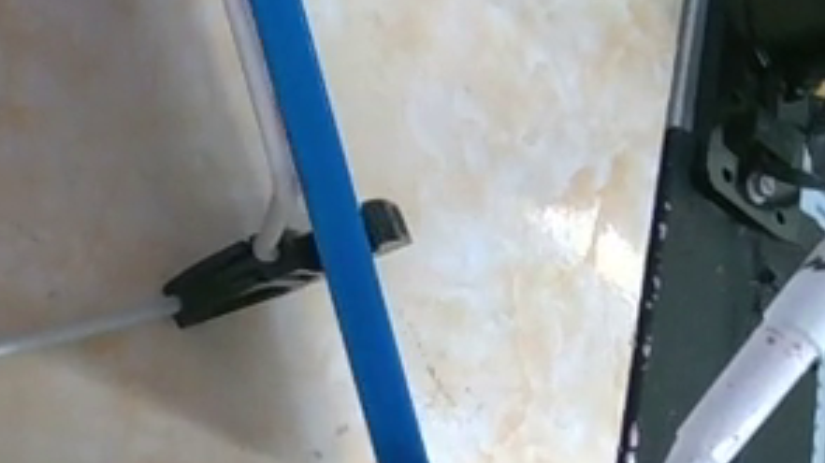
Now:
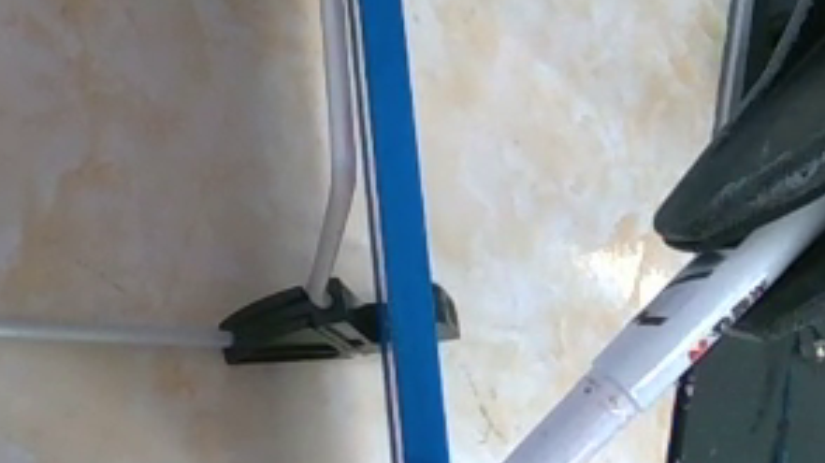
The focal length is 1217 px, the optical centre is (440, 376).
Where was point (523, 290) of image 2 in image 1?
[475, 245]
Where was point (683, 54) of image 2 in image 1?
[641, 1]
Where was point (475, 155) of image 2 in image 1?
[423, 103]
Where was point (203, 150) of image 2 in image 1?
[130, 93]
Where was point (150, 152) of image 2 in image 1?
[71, 95]
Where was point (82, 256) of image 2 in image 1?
out of view
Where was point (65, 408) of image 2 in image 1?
out of view
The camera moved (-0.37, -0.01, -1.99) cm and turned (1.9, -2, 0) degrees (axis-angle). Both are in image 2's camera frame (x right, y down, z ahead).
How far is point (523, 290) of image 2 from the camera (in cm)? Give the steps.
Match in image 1: (475, 245)
Lens distortion: small
Corrected for the turn = (475, 245) rotated by (-1.9, 2, 0) degrees = (517, 286)
Disparity in x = 517 - 523 = -6 px, too small to triangulate
Depth ≈ 44.3 cm
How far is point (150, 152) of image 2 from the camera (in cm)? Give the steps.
Match in image 1: (71, 95)
Lens distortion: small
Corrected for the turn = (71, 95) rotated by (-1.9, 2, 0) degrees = (119, 140)
Disparity in x = 119 - 150 = -31 px
Pixels from centre = 119 - 440 = -321 px
Depth = (focal length · move right - pixels from centre · move ahead) / disparity = (1217 · (-0.37) - (-321) · (-1.99)) / (-31) = (-450.29 - 638.79) / (-31) = -1089.08 / (-31) = 35.1 cm
